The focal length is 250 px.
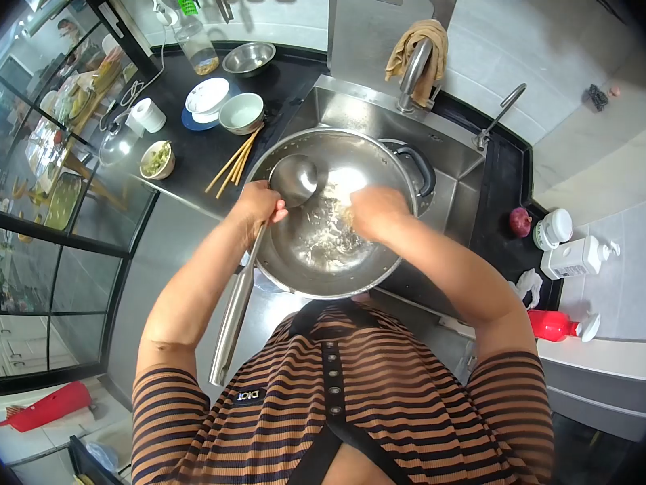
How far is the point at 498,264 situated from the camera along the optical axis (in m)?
0.528

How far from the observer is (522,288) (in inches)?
19.17

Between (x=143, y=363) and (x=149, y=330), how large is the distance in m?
0.042

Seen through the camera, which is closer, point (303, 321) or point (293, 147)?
point (303, 321)

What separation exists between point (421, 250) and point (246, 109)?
55.5cm

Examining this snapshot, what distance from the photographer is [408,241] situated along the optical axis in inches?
11.21

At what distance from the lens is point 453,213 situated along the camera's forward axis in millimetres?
711

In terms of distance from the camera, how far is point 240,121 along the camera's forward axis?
589mm

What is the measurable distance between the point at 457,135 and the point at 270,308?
112.6 cm

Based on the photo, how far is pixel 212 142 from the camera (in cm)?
59.8

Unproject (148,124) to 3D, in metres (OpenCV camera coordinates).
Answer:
(-0.558, -0.383, 0.588)

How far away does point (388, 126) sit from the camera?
754 millimetres

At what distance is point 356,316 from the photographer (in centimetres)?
36.8

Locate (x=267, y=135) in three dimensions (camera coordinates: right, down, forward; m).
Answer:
(-0.144, -0.282, 0.601)

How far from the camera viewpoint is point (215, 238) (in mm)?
277

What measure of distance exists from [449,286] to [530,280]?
46.8 cm

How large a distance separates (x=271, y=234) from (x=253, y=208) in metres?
0.162

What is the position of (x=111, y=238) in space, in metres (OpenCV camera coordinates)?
(-1.509, -0.033, 1.303)

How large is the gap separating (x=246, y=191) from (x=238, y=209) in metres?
0.040
